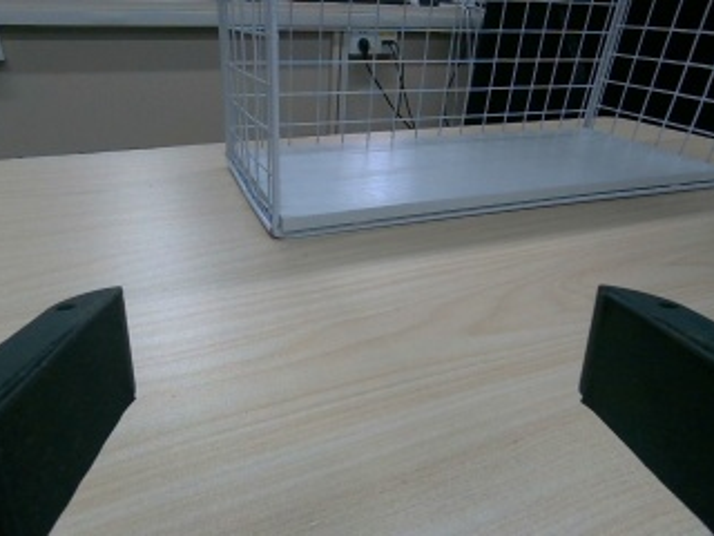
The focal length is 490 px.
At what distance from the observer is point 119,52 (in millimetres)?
1325

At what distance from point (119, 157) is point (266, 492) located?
1.183 ft

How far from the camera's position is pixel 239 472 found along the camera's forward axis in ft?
0.507

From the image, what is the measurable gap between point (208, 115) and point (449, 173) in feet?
4.208

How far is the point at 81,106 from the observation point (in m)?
1.349

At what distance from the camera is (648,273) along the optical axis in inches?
11.63

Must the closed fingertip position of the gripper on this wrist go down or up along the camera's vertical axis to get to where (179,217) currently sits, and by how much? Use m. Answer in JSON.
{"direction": "up", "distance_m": 0.041}

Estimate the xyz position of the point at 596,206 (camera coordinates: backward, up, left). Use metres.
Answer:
(-0.385, 0.047, -0.182)

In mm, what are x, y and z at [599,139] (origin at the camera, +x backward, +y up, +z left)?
(-580, 148, -277)

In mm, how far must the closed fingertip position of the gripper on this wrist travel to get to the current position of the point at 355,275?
155

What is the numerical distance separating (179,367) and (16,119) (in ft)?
4.902

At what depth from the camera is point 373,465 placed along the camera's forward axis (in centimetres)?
16.2

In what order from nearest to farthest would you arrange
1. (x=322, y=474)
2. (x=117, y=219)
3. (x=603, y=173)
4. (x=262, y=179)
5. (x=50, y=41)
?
(x=322, y=474) < (x=117, y=219) < (x=262, y=179) < (x=603, y=173) < (x=50, y=41)

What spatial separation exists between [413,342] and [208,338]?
9.2 centimetres

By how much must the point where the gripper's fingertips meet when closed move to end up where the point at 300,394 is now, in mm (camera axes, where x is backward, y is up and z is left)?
(-74, -42, 22)

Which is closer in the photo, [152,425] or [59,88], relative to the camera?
[152,425]

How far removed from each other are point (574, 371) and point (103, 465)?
0.186 m

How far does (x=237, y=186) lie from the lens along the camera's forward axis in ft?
1.233

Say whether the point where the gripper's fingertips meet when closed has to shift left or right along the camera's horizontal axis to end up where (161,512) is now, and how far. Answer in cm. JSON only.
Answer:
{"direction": "left", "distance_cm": 5.8}

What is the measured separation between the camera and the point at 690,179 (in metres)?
0.427

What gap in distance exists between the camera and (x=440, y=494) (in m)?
0.155

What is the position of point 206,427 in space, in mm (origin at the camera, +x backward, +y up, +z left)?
(-169, -57, 54)

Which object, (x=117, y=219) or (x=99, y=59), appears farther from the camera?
(x=99, y=59)

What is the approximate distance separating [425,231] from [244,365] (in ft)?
0.553

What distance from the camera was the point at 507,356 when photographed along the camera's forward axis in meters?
0.219

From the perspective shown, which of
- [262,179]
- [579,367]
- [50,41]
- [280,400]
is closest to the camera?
[280,400]

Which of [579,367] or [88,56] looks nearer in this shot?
[579,367]
